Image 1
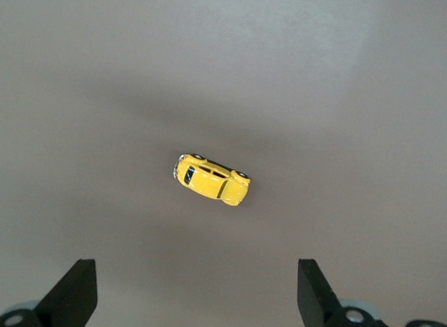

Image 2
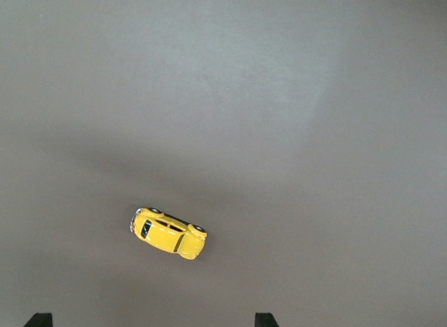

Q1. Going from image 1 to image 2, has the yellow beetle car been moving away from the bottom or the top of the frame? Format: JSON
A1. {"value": "the top"}

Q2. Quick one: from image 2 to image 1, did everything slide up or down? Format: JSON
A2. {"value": "up"}

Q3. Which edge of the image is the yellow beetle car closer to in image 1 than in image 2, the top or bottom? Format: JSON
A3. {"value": "top"}

